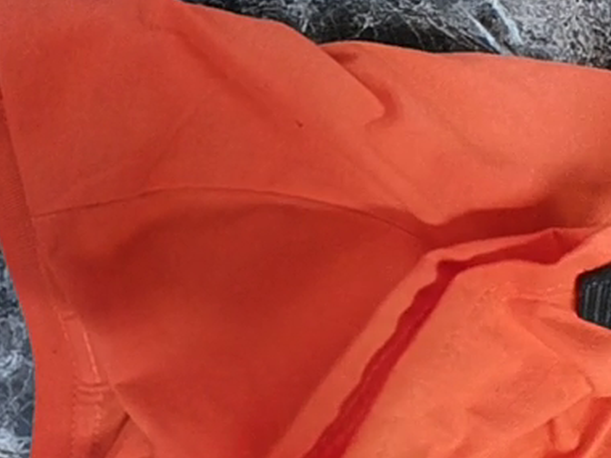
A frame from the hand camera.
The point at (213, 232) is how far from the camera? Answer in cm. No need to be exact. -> 16 centimetres
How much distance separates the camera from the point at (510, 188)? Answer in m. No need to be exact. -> 0.16 metres
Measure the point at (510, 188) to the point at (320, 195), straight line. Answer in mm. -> 57 millimetres
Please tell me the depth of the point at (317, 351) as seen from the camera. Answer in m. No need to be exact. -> 0.15 metres
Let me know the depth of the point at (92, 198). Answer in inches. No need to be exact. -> 6 inches
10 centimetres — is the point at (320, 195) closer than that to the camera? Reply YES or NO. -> NO
